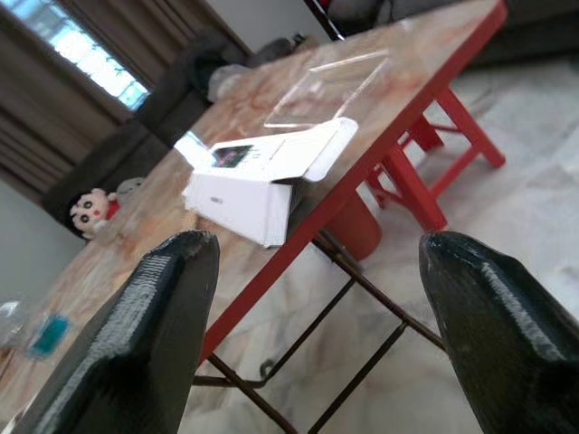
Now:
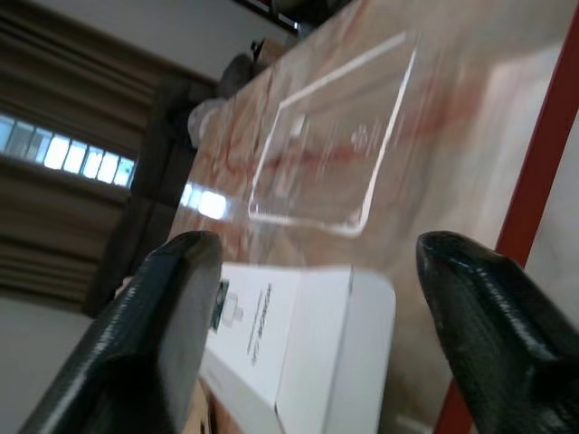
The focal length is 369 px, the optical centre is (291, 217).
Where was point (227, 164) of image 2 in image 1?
[251, 103]
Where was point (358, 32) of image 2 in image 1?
[373, 44]
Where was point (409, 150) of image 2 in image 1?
[368, 101]
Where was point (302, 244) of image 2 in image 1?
hidden
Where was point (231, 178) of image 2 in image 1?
[252, 112]
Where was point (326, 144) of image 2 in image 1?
[329, 96]
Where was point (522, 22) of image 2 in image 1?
[433, 60]
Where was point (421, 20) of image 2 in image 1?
[403, 47]
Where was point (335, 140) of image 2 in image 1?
[335, 94]
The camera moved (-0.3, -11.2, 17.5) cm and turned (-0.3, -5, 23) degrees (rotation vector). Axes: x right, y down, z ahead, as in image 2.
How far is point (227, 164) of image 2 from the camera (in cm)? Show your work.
In image 1: (251, 103)
Lens distortion: small
With the camera's turn undone = (251, 103) rotated by (0.3, 5, -23) degrees = (241, 120)
Shift in y = 120 - 164 = -44 px
Pixels from centre = 120 - 217 = -97 px
Depth = (focal length × move down - pixels from centre × move ahead) / shift = (369 × (-11.2) - (-97) × 17.5) / (-44) = (-4132.8 - (-1697.5)) / (-44) = -2435.3 / (-44) = 55.3 cm
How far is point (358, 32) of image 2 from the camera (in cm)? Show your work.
In image 1: (373, 44)
Lens distortion: small
With the camera's turn undone = (373, 44) rotated by (0.3, 5, -23) degrees = (330, 14)
Shift in x = 330 - 358 = -28 px
Pixels from centre = 330 - 291 = 39 px
Depth = (focal length × move right - pixels from centre × move ahead) / shift = (369 × (-0.3) - 39 × 17.5) / (-28) = (-110.7 - 682.5) / (-28) = -793.2 / (-28) = 28.3 cm
